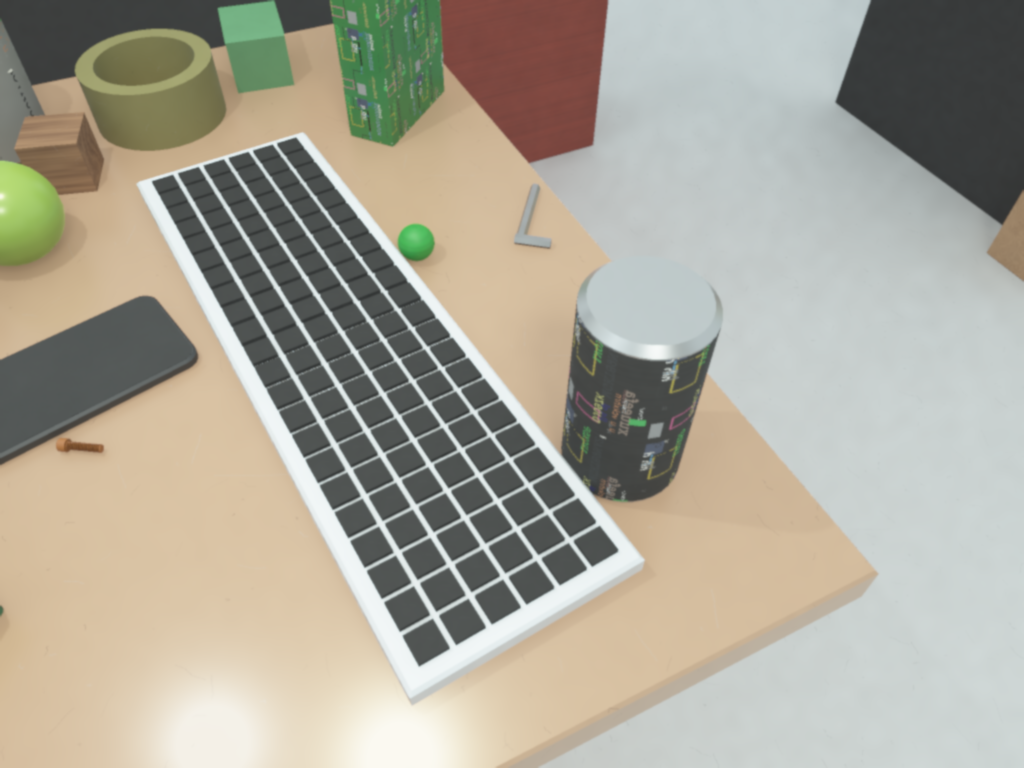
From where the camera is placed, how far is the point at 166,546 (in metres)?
0.42

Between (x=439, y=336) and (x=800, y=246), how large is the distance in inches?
60.44

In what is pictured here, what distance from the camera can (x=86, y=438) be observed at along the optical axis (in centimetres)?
46.3

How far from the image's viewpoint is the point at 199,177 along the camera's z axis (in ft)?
1.95

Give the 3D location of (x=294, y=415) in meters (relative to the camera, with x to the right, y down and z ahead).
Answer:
(-0.121, 0.017, 0.454)

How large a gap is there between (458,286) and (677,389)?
0.22 metres

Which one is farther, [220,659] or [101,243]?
[101,243]

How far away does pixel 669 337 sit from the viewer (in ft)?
1.16

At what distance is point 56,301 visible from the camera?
1.749 feet

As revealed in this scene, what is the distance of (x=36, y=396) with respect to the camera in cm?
47.1

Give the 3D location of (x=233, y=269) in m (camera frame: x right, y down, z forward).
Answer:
(-0.182, -0.075, 0.535)

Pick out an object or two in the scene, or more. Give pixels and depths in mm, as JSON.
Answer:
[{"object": "bolt", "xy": [77, 446], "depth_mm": 452}, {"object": "cube", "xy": [61, 151], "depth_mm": 580}]

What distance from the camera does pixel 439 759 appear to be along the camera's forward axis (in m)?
0.35

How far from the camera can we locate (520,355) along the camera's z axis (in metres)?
0.51

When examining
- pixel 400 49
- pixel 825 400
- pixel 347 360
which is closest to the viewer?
pixel 347 360

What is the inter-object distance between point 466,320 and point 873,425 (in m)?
1.21

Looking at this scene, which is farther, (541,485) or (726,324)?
(726,324)

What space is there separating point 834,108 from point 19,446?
2239 mm
